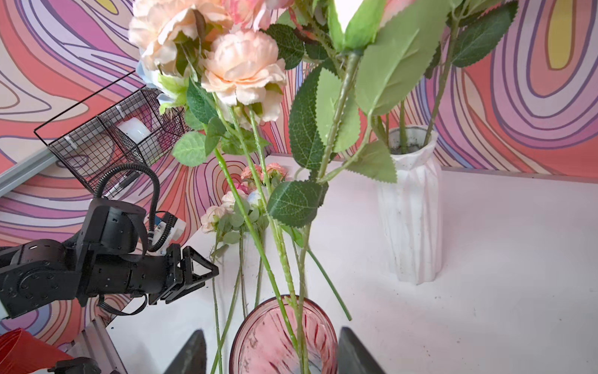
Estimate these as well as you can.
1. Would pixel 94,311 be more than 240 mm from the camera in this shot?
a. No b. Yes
b
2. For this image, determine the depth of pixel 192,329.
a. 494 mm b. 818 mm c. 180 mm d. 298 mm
a
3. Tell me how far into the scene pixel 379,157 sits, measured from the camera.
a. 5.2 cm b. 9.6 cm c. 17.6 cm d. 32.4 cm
c
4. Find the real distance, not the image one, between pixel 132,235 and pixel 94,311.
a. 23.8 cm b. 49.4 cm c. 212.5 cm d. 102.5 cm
b
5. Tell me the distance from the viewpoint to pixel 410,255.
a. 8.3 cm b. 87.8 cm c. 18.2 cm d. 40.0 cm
d
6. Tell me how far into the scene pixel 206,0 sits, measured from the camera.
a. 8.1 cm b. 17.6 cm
b
